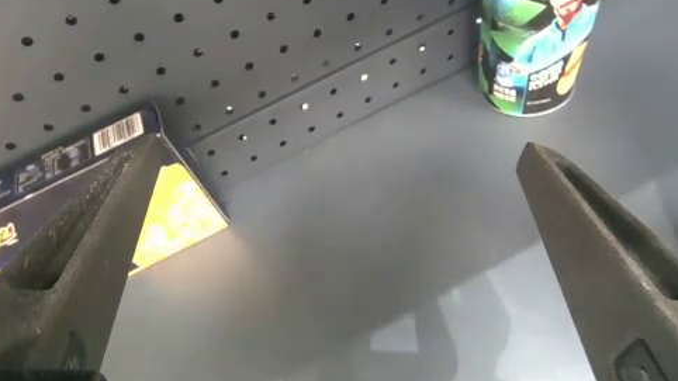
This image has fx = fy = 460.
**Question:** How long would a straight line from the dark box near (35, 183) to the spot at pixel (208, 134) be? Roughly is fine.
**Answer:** roughly 0.11 meters

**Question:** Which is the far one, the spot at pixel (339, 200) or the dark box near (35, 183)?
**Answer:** the spot at pixel (339, 200)

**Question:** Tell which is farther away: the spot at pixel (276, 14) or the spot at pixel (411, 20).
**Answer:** the spot at pixel (411, 20)

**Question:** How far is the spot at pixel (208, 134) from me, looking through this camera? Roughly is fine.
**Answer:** roughly 0.32 meters

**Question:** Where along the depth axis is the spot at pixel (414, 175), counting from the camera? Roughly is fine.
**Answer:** roughly 0.33 meters

